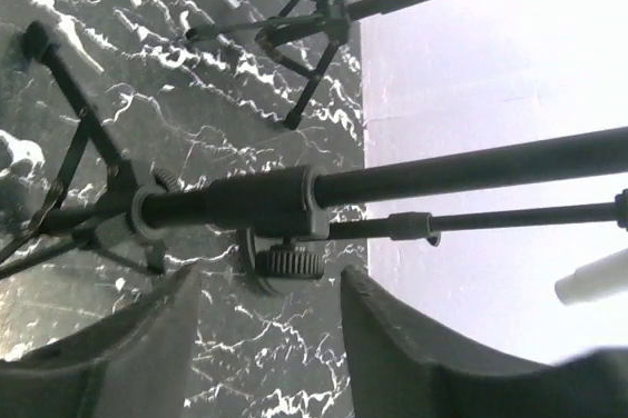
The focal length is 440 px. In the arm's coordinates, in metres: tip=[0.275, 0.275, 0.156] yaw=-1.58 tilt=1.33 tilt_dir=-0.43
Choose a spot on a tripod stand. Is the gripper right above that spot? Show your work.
Tripod stand: at (333, 17)
Spot straight below the gripper: (34, 285)
Offset right in the image ≈ 0.158 m
Offset up in the image ≈ 0.219 m
Image right, in the arm's axes = (cos(yaw), sin(yaw)) = (cos(-1.58), sin(-1.58)) = (-0.009, -1.000)
Image up, in the arm's axes = (-sin(yaw), cos(yaw)) = (1.000, -0.009)
Move = offset right * image right + offset up * image up = 0.158 * (-0.009, -1.000) + 0.219 * (1.000, -0.009) = (0.218, -0.160) m
New position = tip + move = (0.275, 0.275) + (0.218, -0.160) = (0.493, 0.115) m
Distance to move = sqrt(0.218^2 + (-0.160)^2) = 0.270 m
Lined up (within 0.02 m)? 0.270 >= 0.02, so no
